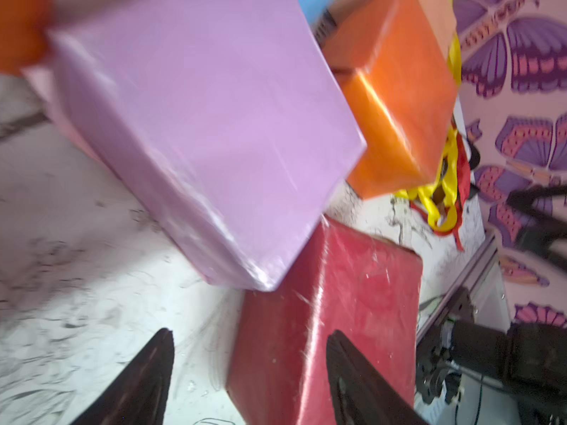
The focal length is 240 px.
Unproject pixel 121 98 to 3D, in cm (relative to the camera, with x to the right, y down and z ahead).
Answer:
(-6.1, -4.1, 8.2)

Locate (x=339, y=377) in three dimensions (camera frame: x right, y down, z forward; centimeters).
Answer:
(2.0, 5.8, 9.4)

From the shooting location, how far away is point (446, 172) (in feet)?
1.314

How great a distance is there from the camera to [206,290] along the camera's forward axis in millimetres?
179

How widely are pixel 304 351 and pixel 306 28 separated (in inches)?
7.09

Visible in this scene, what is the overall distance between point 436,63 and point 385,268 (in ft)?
0.684

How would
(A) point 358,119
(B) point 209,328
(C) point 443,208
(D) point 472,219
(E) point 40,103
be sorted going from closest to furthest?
(E) point 40,103, (B) point 209,328, (A) point 358,119, (C) point 443,208, (D) point 472,219

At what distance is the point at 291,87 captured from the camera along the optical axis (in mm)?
138

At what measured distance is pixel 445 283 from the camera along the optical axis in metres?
0.447

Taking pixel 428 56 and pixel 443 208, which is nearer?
pixel 428 56

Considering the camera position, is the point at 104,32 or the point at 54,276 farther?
the point at 54,276

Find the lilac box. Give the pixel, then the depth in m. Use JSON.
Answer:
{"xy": [209, 128], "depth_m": 0.104}

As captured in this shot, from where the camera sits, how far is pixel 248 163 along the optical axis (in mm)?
116

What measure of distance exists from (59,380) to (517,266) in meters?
0.800

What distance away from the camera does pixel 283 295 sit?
158 mm

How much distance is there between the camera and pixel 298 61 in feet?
0.468

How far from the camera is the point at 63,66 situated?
0.254ft

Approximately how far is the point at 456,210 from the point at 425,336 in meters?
0.199
